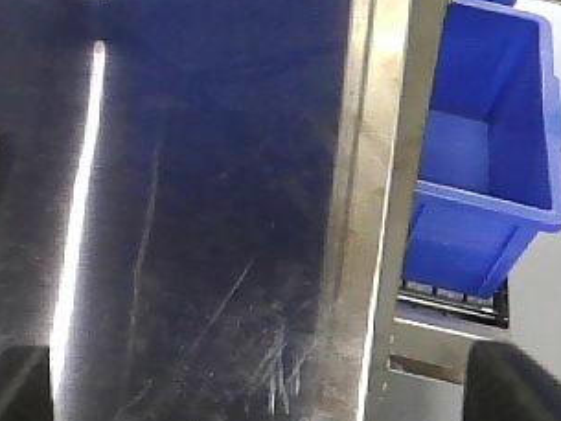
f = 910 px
distance camera pixel 300,8
Give it in cm. Answer in JSON.
=> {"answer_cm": 48.6}
distance camera pixel 19,309
Give it in cm. Answer in JSON.
=> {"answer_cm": 36.9}
distance camera pixel 514,227
Give it in cm. Answer in JSON.
=> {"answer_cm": 102.6}
distance camera pixel 554,331
Give it in cm. Answer in JSON.
=> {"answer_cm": 135.6}
distance camera pixel 103,212
Give it in cm. Answer in JSON.
=> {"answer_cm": 40.5}
distance camera pixel 464,208
Give it in cm. Answer in JSON.
=> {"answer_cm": 99.0}
Along the viewing direction, how far away is pixel 219,153 in cm? Answer in JSON.
=> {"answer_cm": 43.1}
